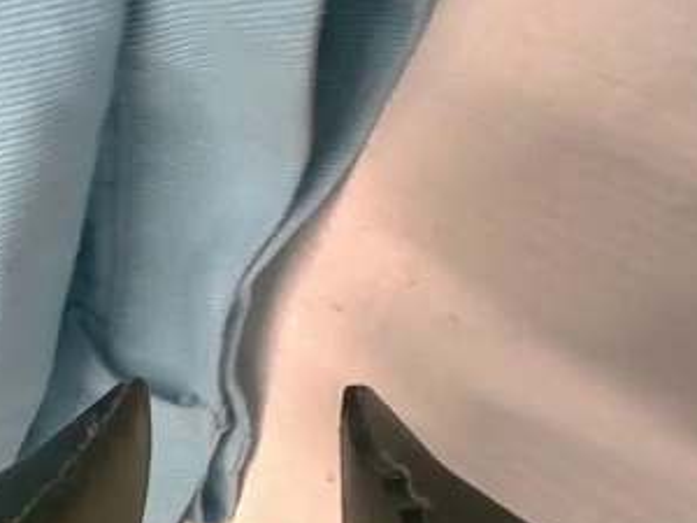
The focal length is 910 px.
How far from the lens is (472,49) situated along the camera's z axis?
0.540ft

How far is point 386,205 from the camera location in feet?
0.608

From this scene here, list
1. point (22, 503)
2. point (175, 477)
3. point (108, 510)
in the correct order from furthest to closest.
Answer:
point (175, 477), point (108, 510), point (22, 503)

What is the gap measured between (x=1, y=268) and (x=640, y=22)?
4.71 inches

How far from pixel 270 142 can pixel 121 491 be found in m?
0.079

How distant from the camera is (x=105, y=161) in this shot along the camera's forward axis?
0.635 feet

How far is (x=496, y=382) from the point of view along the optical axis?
181 mm

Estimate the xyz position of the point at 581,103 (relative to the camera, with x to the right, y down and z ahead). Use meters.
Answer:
(0.038, -0.026, 0.156)

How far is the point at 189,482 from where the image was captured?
0.230 meters

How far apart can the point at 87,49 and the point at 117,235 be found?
0.061m

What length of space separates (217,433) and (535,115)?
4.37 inches

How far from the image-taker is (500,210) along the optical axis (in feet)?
0.559

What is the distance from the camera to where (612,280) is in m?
0.161

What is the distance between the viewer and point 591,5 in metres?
0.150

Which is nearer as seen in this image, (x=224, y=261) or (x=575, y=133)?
(x=575, y=133)

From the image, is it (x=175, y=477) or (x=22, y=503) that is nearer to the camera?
(x=22, y=503)

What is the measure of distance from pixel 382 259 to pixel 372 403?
6.0cm

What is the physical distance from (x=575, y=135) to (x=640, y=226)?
0.061ft

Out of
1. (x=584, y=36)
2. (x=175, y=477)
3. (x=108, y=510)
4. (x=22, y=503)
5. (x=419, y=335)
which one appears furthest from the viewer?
(x=175, y=477)

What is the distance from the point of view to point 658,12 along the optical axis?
0.145m

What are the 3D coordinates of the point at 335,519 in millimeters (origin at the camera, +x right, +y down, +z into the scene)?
(-3, 63, 220)

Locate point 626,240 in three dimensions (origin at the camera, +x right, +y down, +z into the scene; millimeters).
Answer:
(47, -3, 158)

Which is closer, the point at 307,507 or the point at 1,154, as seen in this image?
the point at 1,154
